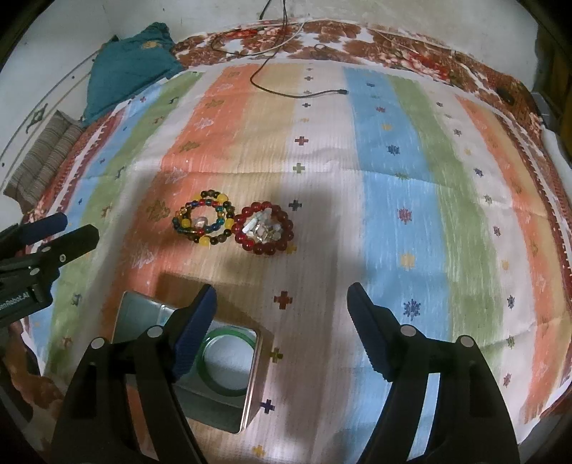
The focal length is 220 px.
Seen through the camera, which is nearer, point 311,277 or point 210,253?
point 311,277

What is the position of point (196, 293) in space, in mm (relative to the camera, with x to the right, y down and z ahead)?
(-100, 67, 226)

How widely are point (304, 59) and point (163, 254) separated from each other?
59.2cm

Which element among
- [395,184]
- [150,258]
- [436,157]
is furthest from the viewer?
[436,157]

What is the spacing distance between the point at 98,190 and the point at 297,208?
39.9cm

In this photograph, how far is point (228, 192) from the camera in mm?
284

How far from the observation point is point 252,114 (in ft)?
1.166

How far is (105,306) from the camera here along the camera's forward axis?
0.691 ft

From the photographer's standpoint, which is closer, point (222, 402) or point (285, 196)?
point (222, 402)

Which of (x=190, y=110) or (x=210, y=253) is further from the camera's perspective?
(x=190, y=110)

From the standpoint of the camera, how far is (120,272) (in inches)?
9.15

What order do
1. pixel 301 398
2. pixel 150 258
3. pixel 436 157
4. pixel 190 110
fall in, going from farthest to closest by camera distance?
pixel 190 110 → pixel 436 157 → pixel 150 258 → pixel 301 398

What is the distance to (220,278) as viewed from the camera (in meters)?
0.233

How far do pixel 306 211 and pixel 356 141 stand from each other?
0.151 metres

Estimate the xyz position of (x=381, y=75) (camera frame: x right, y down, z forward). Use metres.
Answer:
(0.249, -0.407, 0.417)

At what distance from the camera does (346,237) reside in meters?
0.240

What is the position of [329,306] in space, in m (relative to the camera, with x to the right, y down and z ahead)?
(0.044, 0.073, 0.209)

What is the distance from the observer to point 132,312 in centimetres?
16.9

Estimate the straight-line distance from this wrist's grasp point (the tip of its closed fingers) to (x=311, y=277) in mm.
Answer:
100

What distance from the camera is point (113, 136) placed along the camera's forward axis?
40.5cm

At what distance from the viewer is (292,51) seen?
0.496m

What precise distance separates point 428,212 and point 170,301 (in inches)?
13.40

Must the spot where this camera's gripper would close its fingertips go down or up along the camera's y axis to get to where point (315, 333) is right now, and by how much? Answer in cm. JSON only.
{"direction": "down", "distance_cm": 6.1}

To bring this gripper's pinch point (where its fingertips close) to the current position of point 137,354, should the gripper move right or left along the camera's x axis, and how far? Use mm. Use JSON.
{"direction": "left", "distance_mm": 55}

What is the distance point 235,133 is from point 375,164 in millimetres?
228

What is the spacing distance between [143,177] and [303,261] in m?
0.298

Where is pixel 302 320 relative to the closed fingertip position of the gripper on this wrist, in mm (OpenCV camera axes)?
(16, 49, 77)
